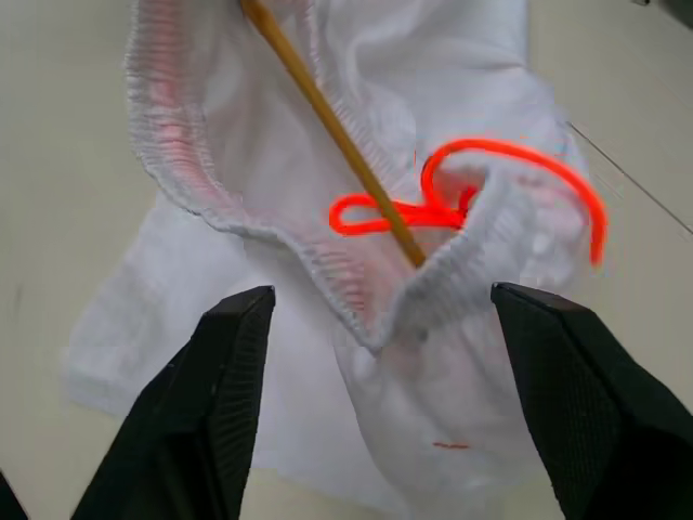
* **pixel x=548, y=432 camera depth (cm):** 7.7
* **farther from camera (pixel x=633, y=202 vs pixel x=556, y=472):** pixel x=633, y=202
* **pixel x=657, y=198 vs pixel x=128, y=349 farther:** pixel x=657, y=198
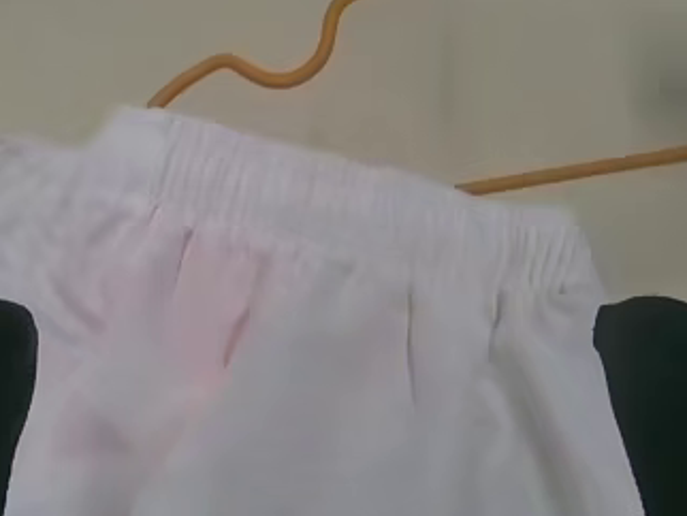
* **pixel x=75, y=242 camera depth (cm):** 26.7
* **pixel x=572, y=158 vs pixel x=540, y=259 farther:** pixel x=572, y=158
